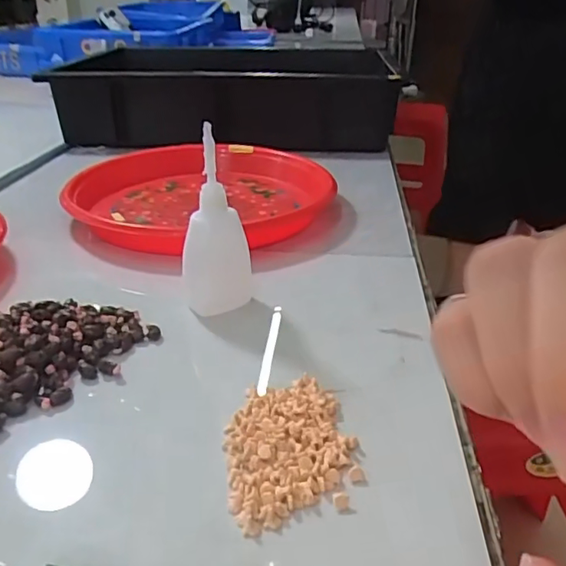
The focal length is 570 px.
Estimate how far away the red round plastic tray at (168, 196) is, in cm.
53.3
